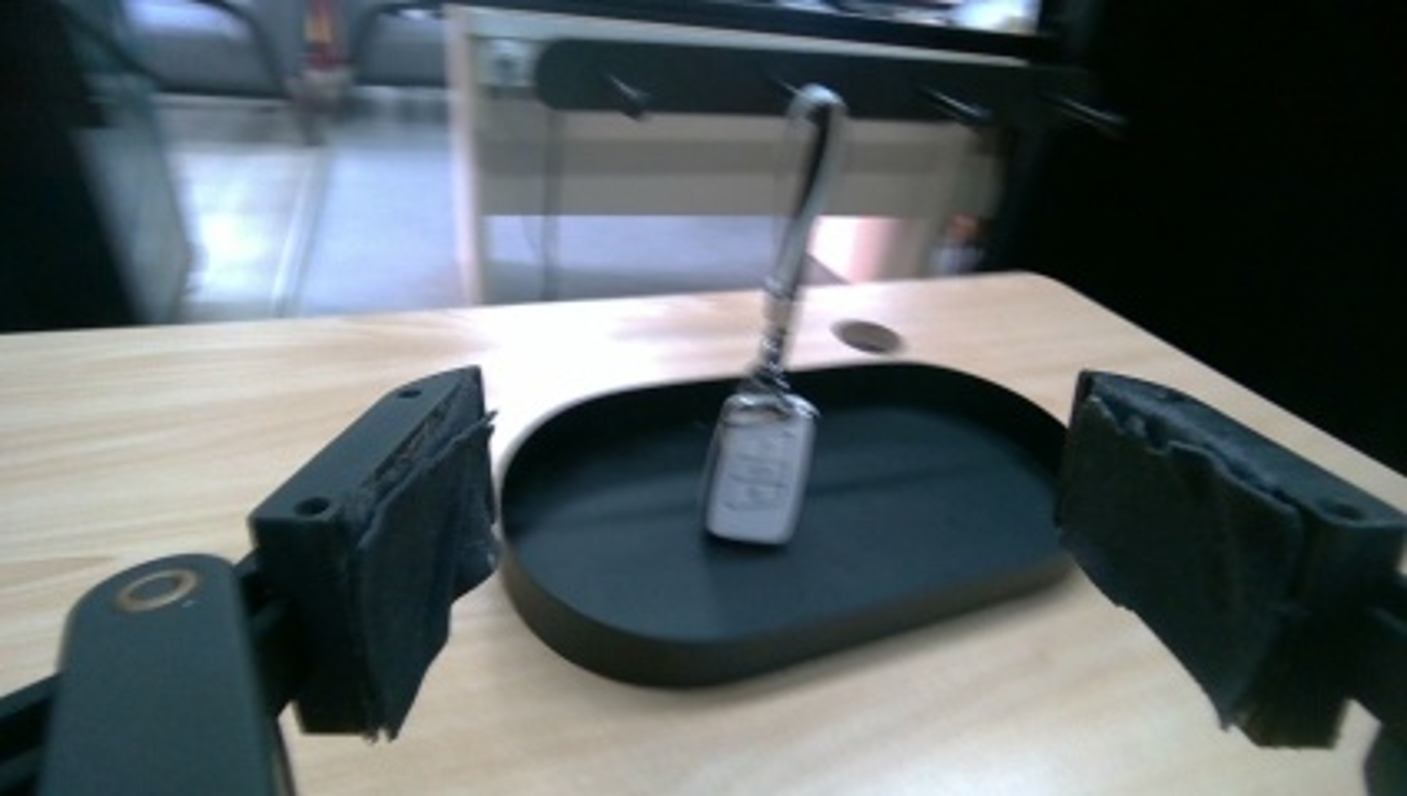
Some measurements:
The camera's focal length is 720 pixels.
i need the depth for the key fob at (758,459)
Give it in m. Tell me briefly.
The range from the camera to the key fob at (758,459) is 0.30 m.

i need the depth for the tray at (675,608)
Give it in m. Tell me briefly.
The range from the camera to the tray at (675,608) is 0.28 m.

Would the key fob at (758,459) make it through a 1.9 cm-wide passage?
no

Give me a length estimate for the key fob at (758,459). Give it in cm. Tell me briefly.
The length of the key fob at (758,459) is about 6 cm.

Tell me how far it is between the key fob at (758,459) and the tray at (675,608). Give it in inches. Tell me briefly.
The estimated distance from the tray at (675,608) to the key fob at (758,459) is 3 in.

